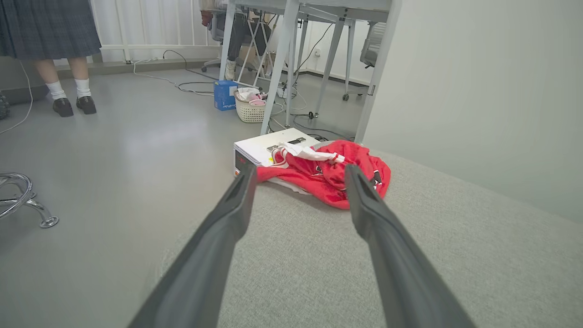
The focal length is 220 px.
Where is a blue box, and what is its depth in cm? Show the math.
Position in the image: (225, 87)
Opposite edges: (225, 80), (225, 110)
Span in pixels = 110 - 80 = 30 px
Physical span ≈ 20.8 cm
Distance from the camera = focal length * physical span / span in pixels = 220 * 20.8 / 30 = 152.5 cm
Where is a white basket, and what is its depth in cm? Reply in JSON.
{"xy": [249, 112], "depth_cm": 143.0}
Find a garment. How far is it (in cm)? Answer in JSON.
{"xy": [47, 26], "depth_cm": 96.6}
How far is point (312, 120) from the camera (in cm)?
168.1
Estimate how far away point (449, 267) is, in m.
0.253
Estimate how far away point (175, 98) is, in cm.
179.8
